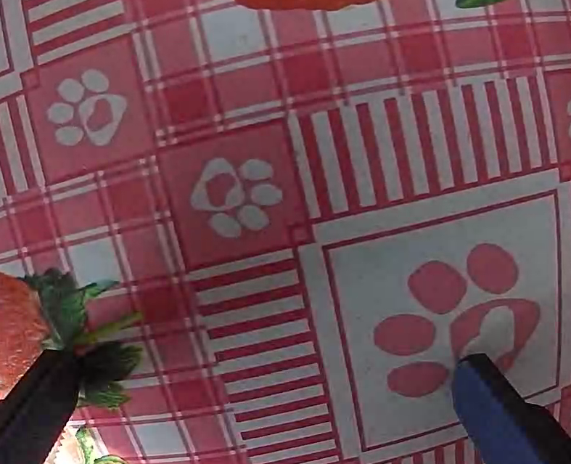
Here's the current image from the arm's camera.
For this image, determine the depth of the spot at pixel x=190, y=134. No need to be exact. Spell it out. nine centimetres
Is the spot at pixel x=495, y=169 more distant from the camera than 20 centimetres? no
For this image, determine the depth of the spot at pixel x=373, y=221. No need to be exact. Spell it out. ten centimetres
The spot at pixel x=309, y=255 — depth? No need to be exact. Spell it out. ten centimetres
depth from camera for the spot at pixel x=406, y=173
No need to be exact. Spell it out. ten centimetres
Check whether the distance from the camera to the spot at pixel x=80, y=322 is below 6 centimetres. no
How far back from the lens is the spot at pixel x=301, y=192? No need to be exact. Spell it out. ten centimetres
